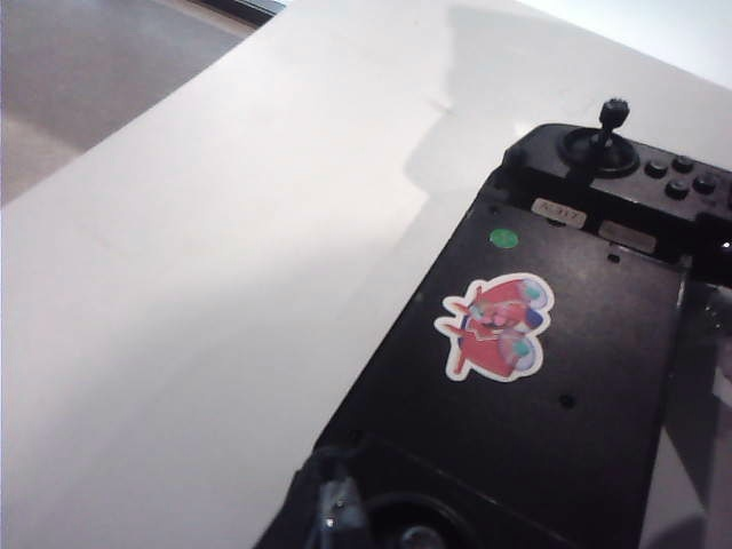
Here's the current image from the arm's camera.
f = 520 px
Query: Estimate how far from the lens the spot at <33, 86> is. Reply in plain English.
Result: Roughly 125.5 cm.
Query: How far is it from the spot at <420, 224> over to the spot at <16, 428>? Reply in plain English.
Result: That's roughly 16.1 cm.
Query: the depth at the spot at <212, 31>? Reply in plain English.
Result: Approximately 152.2 cm.
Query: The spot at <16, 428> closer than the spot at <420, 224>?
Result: Yes
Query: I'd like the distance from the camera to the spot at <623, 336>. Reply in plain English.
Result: About 16.8 cm from the camera.
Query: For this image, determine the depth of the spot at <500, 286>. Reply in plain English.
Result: Approximately 17.7 cm.
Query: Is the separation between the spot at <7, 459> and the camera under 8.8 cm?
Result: No
